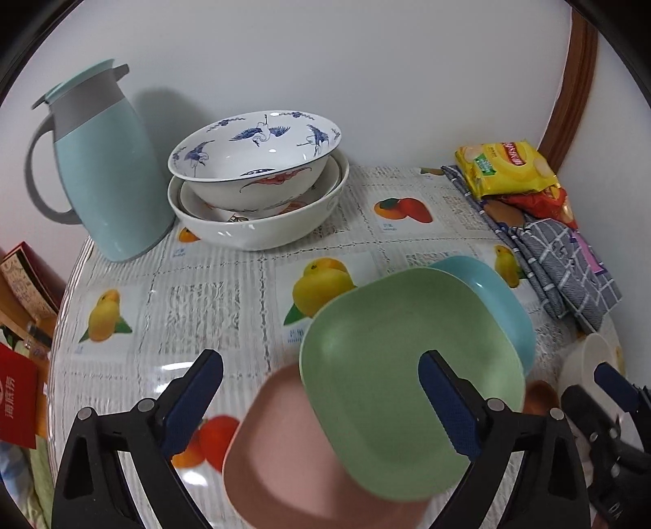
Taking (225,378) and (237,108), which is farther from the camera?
(237,108)

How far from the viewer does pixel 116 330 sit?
19.0 cm

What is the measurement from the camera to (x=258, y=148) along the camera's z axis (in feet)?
0.932

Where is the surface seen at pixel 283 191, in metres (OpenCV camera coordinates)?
(-0.031, -0.077, 0.199)

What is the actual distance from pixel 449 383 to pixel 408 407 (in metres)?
0.079

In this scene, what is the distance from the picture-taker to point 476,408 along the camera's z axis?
6.4 cm

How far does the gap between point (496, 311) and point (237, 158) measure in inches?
13.89

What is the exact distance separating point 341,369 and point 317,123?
26.0cm

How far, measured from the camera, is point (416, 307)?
0.173 m

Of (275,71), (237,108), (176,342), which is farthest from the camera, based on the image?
(237,108)

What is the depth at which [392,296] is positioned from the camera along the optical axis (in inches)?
6.71

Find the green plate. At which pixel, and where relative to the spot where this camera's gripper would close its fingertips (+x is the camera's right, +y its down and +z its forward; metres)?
(411, 379), offset (0.061, 0.030, 0.023)

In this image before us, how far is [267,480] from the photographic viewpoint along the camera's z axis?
135 millimetres

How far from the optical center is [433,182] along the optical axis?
36.2 centimetres

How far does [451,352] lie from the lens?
159 mm

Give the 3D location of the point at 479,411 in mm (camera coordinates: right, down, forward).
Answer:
(52, 42, 62)

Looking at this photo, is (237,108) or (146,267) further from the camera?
(237,108)

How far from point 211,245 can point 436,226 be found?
27.4 cm

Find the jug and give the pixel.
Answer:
[110,175]

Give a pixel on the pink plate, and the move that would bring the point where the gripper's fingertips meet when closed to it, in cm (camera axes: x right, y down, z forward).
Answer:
[269, 460], offset (-3.7, 9.1, 1.3)
